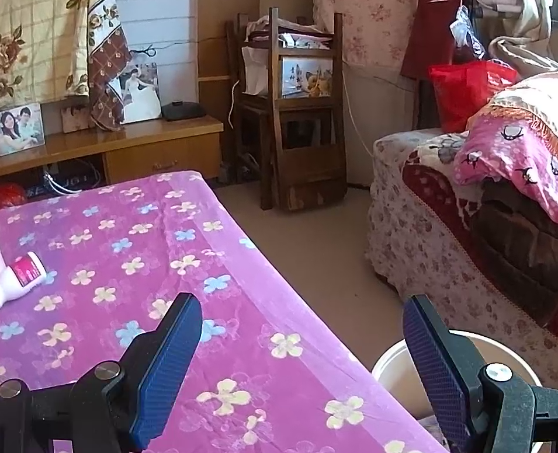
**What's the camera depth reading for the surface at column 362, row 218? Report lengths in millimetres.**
1598

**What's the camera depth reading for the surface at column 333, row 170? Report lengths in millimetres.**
1653

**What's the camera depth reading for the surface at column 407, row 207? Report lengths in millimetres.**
950

